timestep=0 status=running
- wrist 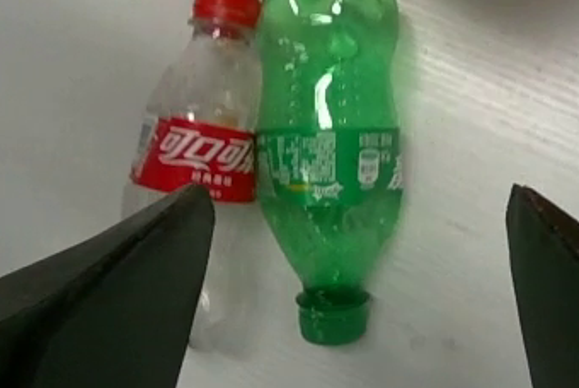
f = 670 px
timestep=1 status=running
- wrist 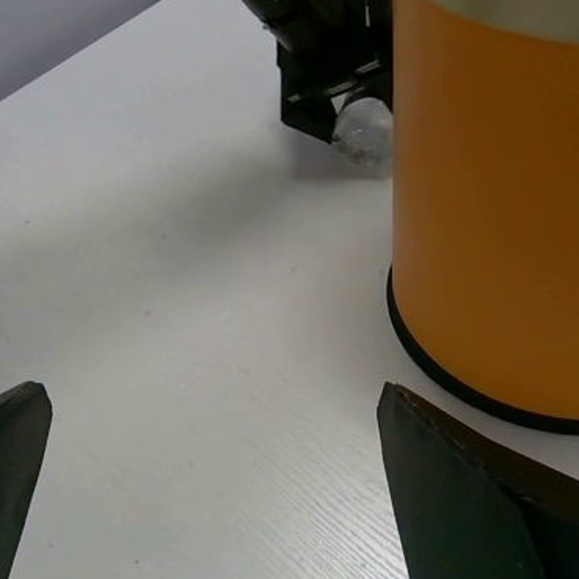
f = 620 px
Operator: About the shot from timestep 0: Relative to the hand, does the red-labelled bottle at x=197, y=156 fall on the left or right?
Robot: Left.
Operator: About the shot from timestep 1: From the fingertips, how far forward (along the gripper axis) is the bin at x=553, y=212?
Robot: Approx. 0.122 meters.
